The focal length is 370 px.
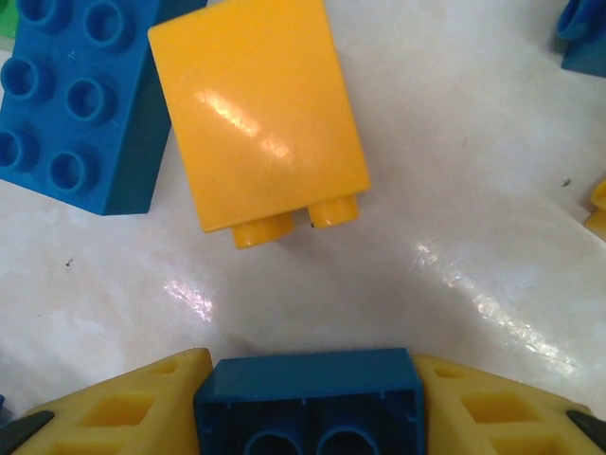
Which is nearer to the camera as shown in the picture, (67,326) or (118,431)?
(118,431)

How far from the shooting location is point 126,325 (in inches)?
4.20

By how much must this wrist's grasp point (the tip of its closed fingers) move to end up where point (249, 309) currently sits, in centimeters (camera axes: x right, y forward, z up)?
(-1.5, 0.8, 1.4)

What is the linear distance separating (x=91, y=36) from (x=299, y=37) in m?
0.048

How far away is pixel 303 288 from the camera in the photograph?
9.8cm

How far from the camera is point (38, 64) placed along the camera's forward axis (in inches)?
3.18

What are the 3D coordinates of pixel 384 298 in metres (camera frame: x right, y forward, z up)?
(0.021, 0.095, -0.017)

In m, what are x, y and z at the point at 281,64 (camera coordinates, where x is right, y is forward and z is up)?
(-0.004, 0.062, 0.028)

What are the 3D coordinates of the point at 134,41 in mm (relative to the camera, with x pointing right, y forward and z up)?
(-36, 80, 41)

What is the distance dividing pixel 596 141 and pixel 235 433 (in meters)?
0.106

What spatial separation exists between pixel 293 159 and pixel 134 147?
4.6cm

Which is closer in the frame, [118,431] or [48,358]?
[118,431]

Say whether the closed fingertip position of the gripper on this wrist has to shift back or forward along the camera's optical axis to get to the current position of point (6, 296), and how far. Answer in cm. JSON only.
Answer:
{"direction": "forward", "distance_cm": 1.8}

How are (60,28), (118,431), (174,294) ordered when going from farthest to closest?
(174,294) → (60,28) → (118,431)

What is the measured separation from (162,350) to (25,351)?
45 millimetres

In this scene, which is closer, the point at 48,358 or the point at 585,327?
the point at 585,327

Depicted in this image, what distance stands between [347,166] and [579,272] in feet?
0.221

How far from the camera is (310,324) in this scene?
0.099 metres

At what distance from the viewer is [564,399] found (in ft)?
0.221

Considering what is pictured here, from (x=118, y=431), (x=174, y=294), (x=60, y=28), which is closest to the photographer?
(x=118, y=431)

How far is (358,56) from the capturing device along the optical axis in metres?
0.092

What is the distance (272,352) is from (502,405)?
56mm

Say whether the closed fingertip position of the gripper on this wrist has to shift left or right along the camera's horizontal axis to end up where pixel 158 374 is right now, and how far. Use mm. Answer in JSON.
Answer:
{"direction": "left", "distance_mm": 31}

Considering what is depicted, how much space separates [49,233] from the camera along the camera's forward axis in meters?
0.108

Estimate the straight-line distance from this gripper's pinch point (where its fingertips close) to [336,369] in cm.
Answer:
1.1

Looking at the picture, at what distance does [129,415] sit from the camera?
7.2 cm

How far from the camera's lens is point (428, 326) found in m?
0.094
